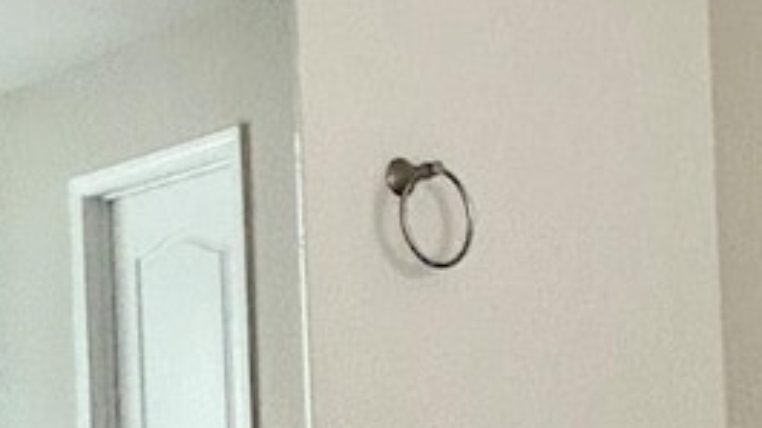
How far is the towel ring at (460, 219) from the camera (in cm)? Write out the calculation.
Edge pixels: (406, 157), (440, 274)
Physical span: about 18.9 cm
Span in the image = sqrt((440 - 406)^2 + (274 - 157)^2) = 122 px
Focal length: about 1770 px
Distance from the camera = focal length * physical span / span in the image = 1770 * 18.9 / 122 = 274.2 cm
